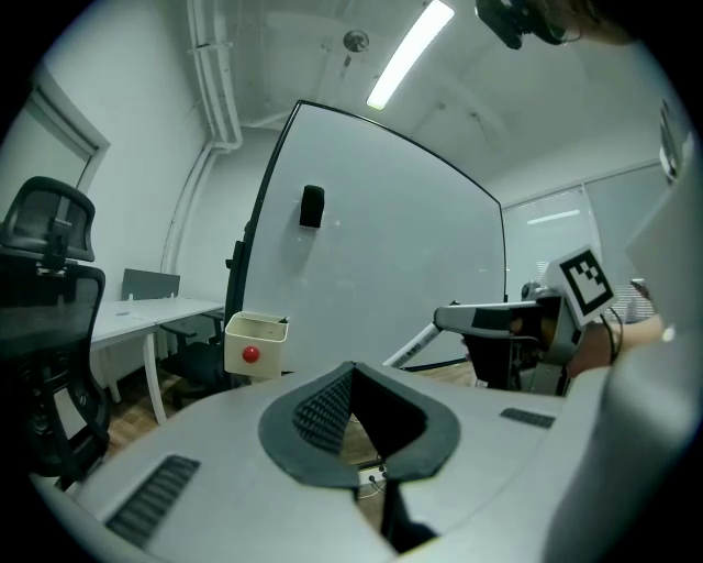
### Which is closer to where the photo was taken from, the spot at pixel (415,181) or the marker located at (416,344)?
It looks like the marker located at (416,344) is nearer.

### The marker located at (416,344) is how far from the spot at pixel (223,279)?
Roughly 2162 mm in a straight line.

### Is the spot at pixel (223,279) or the spot at pixel (476,145) the nearer one?
Should be the spot at pixel (223,279).

### How far is the spot at pixel (223,164) from where the picture was taken?
Its depth is about 1623 mm.

### Need depth of the spot at pixel (468,184) from the camera.
Somewhere near 665 mm.

